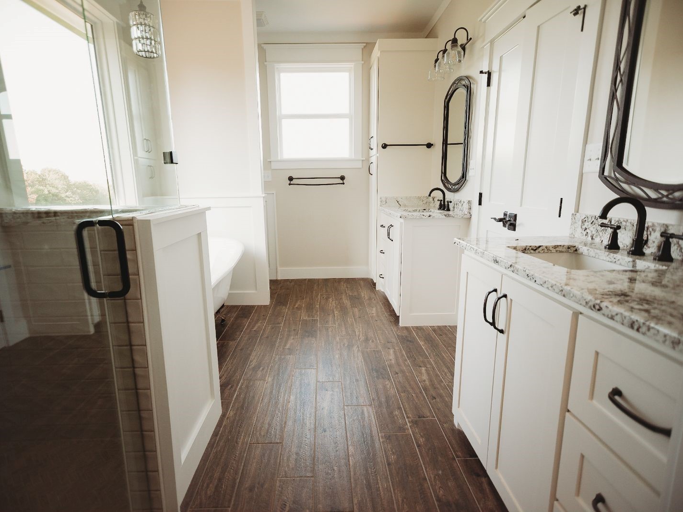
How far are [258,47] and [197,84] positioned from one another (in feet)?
3.61

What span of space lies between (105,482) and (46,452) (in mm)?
229

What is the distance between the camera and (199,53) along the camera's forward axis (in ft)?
9.25

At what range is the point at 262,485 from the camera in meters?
1.25

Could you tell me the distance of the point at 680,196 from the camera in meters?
1.05

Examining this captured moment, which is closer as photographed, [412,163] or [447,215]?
[447,215]

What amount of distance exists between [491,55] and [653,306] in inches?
82.9

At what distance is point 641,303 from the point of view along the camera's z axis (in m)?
0.69

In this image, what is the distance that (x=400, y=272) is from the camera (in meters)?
2.58

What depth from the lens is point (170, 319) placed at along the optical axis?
1.07 metres

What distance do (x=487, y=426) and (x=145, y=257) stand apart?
1.26 meters

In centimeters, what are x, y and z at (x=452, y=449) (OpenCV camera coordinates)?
(46, 81, 144)

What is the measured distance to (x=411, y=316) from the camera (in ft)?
8.70

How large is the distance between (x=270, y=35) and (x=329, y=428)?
3.77 m

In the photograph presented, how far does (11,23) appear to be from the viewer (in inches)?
29.1

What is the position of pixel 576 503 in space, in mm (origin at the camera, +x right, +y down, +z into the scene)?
(530, 559, 788)

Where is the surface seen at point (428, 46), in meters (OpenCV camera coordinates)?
(0.77, -1.88, 3.06)

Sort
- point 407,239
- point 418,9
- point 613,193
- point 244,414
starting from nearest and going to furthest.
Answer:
point 613,193 → point 244,414 → point 407,239 → point 418,9

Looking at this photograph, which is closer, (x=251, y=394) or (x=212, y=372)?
(x=212, y=372)

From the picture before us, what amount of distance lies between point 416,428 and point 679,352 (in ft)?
3.98

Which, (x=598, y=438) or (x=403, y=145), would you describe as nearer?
(x=598, y=438)

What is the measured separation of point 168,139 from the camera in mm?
1491

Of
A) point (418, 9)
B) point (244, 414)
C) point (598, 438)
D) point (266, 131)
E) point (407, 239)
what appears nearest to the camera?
point (598, 438)
